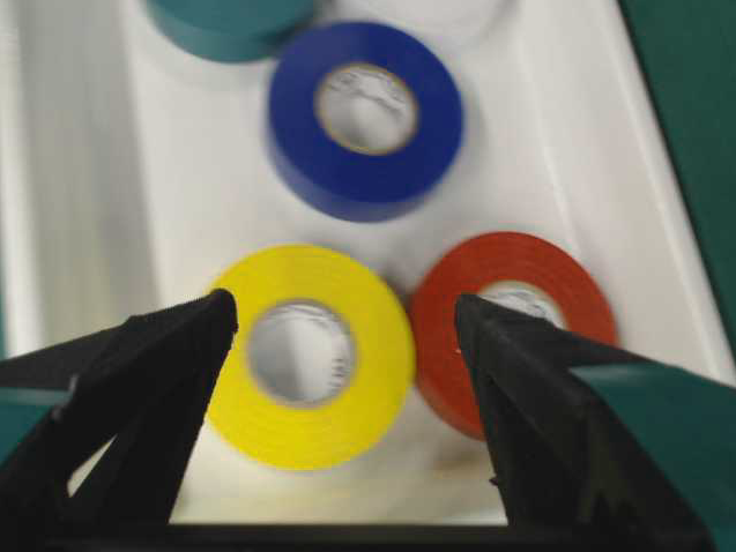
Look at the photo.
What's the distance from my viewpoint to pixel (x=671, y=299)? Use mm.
260mm

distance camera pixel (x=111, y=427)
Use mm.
95mm

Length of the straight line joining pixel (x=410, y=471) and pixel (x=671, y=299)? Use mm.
108mm

